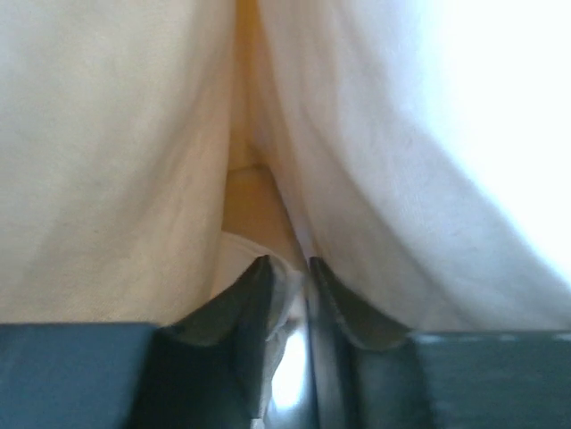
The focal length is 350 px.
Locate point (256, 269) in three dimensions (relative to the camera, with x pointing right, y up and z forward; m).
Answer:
(-0.013, -0.017, 0.122)

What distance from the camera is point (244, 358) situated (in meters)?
0.091

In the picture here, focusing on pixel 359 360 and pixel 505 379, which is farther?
pixel 359 360

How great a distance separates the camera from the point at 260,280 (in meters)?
0.118

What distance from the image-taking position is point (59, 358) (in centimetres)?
3.2

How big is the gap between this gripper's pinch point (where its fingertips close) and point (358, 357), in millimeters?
94

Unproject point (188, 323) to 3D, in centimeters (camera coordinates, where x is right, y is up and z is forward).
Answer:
(-2.3, -2.3, 7.7)

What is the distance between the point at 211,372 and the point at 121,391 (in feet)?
0.080

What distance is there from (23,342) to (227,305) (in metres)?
0.059

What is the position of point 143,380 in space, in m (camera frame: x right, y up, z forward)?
(-0.017, -0.018, 0.038)

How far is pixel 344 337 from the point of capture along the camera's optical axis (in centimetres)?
6.9

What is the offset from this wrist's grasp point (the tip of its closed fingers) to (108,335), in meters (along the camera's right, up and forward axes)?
(-0.016, 0.007, -0.116)

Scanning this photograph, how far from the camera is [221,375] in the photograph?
0.212 feet

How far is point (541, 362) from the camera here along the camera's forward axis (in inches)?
1.24

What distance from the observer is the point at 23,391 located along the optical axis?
30mm

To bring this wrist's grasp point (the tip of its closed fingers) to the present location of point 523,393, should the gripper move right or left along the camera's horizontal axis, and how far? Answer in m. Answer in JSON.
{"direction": "right", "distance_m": 0.021}

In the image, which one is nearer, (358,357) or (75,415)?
(75,415)

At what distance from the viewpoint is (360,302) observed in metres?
0.092

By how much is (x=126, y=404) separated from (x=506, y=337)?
0.124ft

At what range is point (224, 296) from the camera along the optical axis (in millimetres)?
98

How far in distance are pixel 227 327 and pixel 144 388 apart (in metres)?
0.036

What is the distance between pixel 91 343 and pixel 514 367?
3.9 cm
